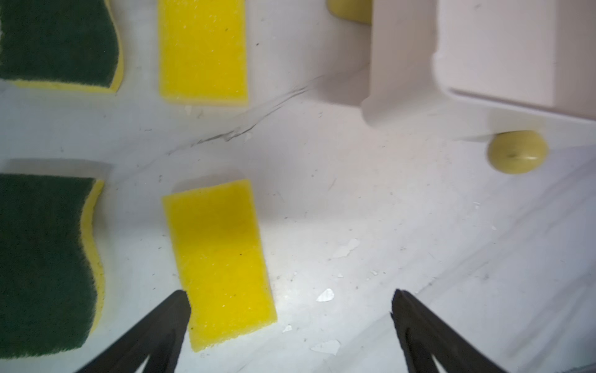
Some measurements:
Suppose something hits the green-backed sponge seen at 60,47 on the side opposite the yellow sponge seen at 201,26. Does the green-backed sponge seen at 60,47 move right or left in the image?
right

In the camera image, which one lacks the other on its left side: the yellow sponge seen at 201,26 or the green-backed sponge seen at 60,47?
the green-backed sponge

